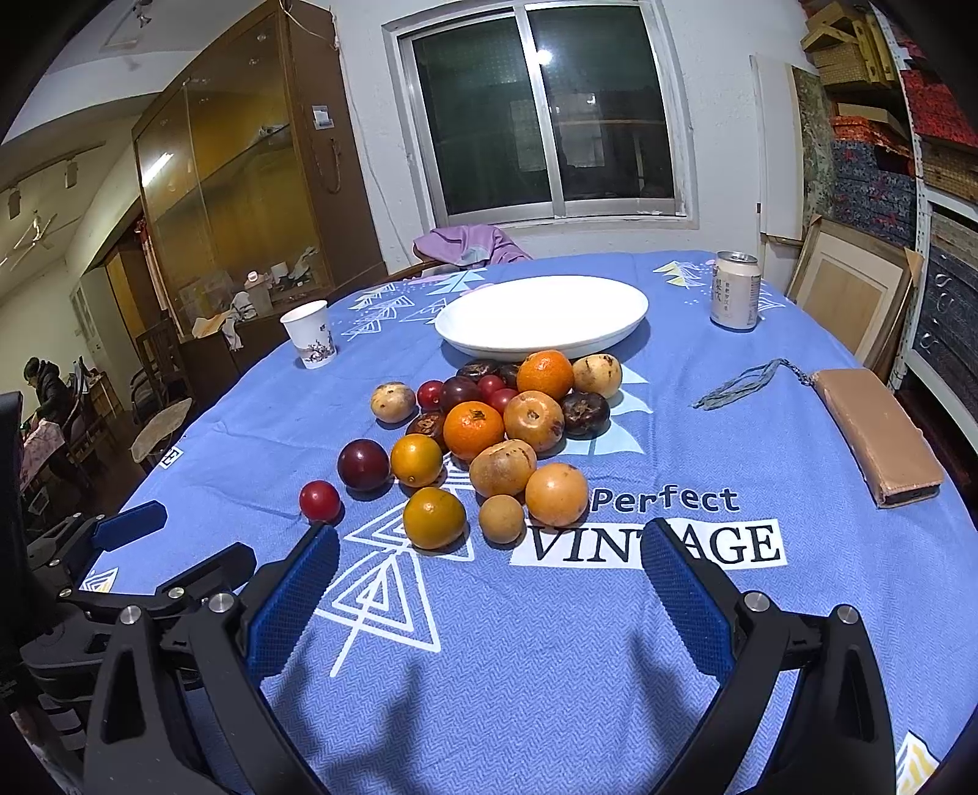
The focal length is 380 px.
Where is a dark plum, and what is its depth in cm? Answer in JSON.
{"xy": [363, 464], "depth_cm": 25.8}
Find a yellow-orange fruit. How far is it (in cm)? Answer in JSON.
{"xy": [434, 517], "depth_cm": 20.8}
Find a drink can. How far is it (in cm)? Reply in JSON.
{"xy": [736, 290], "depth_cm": 35.7}
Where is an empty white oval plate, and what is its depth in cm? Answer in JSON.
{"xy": [541, 315], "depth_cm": 48.2}
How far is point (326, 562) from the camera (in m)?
0.097
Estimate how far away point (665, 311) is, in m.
0.454
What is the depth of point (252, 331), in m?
1.262
